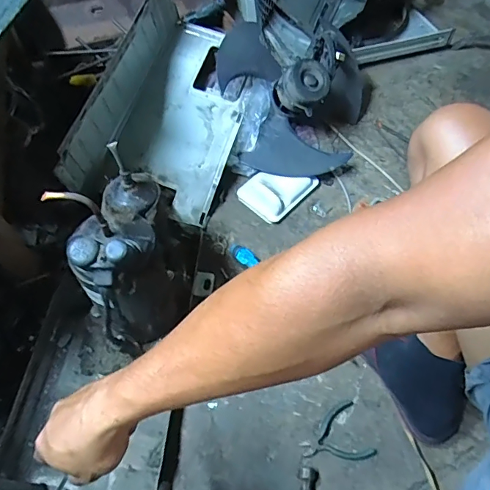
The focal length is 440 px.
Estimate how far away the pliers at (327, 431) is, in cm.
71.0
